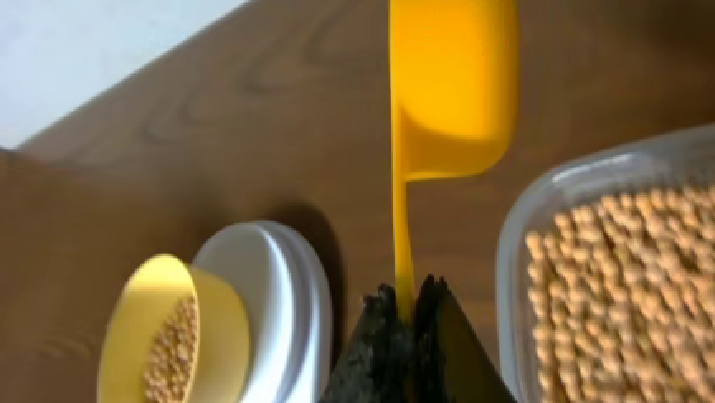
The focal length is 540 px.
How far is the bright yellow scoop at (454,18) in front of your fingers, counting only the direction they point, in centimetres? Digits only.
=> 4.4
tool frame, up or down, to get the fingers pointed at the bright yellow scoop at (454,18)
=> up
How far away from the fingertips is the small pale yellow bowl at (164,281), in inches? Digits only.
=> 12.6
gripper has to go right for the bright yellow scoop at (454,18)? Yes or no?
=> Yes.
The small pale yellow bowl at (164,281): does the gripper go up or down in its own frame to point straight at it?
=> down
